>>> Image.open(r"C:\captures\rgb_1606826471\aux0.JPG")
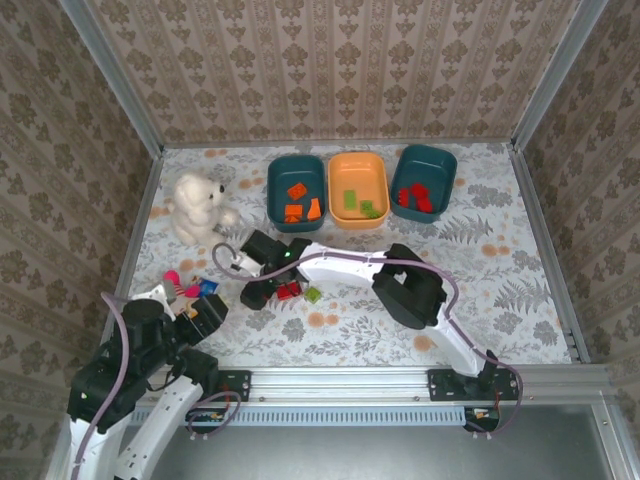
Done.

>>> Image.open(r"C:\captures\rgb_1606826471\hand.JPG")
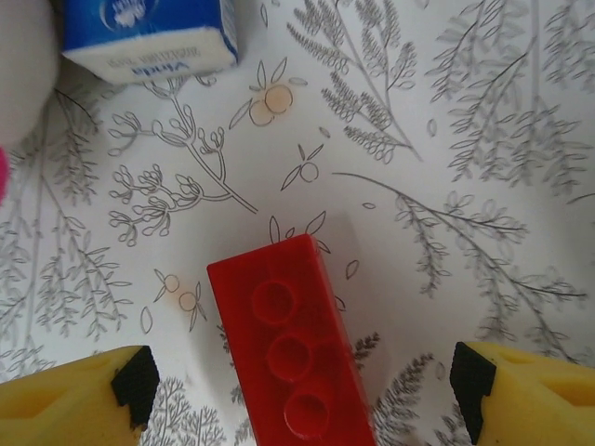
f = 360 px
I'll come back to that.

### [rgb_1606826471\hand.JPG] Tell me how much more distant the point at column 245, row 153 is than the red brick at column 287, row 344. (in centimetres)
Looks like 3.0cm.

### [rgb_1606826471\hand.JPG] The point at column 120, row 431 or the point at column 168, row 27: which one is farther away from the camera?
The point at column 168, row 27, by depth.

